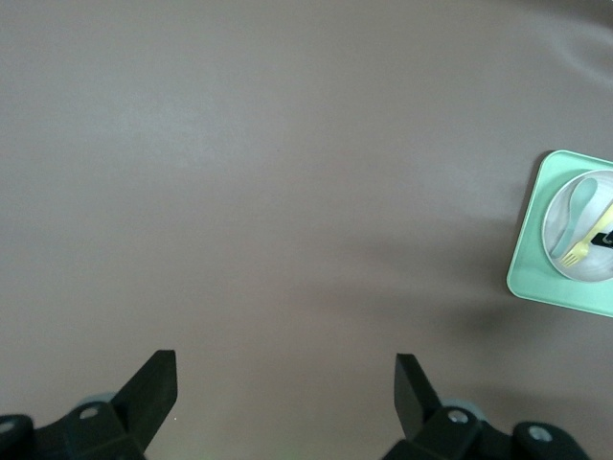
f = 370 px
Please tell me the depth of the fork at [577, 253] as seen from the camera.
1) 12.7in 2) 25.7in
2

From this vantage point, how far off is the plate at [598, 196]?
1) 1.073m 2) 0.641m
2

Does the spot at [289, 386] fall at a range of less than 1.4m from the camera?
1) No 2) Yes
2

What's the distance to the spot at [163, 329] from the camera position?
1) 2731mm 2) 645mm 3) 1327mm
2

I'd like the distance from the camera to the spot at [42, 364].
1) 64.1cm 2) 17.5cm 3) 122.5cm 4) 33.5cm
1

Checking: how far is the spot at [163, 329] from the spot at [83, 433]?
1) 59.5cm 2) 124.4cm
1

